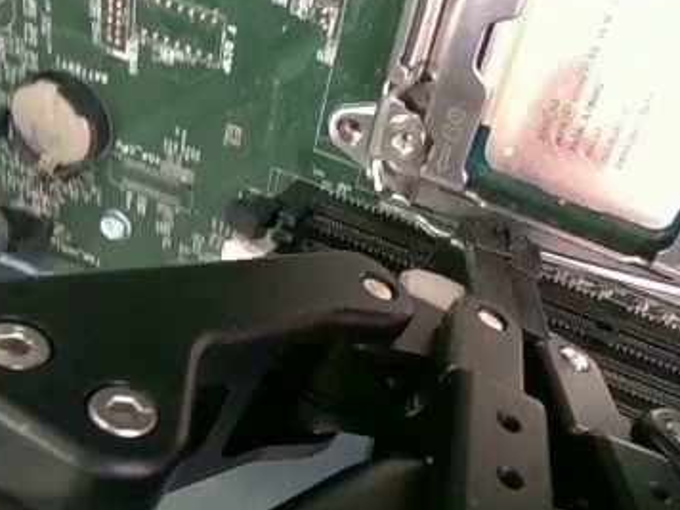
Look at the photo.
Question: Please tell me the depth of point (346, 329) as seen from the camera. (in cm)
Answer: 10.2

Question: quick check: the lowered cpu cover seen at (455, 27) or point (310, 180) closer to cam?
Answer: lowered cpu cover seen at (455, 27)

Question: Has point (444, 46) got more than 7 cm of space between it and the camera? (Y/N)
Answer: Y

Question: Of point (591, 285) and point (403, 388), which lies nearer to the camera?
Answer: point (403, 388)

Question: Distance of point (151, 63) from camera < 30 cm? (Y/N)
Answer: Y

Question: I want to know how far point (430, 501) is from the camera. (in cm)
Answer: 7.8

